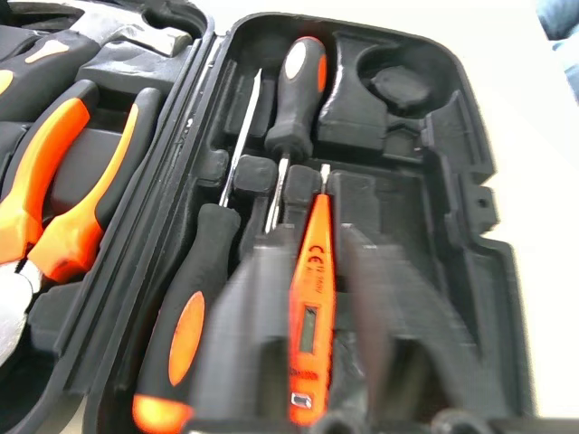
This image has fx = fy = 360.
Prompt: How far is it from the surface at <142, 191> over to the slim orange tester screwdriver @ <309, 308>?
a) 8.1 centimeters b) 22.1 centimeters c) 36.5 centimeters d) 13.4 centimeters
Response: a

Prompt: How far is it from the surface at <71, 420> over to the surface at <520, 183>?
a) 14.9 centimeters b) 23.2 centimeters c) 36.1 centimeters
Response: b

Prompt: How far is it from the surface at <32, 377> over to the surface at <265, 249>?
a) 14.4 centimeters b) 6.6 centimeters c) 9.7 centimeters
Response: c

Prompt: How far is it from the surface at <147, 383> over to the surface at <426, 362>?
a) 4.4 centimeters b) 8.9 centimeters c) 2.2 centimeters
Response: b

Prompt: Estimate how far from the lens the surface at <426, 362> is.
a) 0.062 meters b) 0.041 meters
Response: a

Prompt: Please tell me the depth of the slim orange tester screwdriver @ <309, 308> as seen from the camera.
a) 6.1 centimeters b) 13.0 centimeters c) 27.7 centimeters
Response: b

